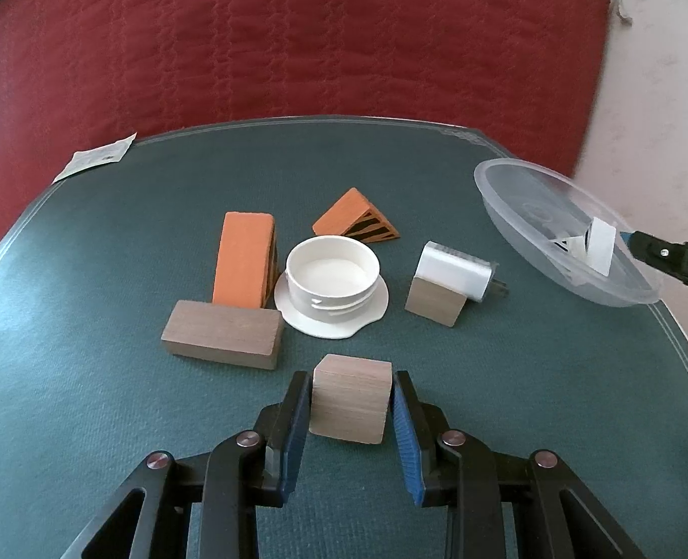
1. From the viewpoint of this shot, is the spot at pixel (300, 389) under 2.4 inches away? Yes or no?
no
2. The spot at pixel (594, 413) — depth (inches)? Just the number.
4.8
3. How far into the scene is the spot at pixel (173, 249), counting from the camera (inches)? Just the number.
7.8
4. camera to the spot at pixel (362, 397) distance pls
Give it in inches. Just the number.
4.2
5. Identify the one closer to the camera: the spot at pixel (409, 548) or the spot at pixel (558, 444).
spot at pixel (409, 548)
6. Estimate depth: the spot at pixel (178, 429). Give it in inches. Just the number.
4.3
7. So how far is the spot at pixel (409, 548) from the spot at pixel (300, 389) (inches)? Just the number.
3.0
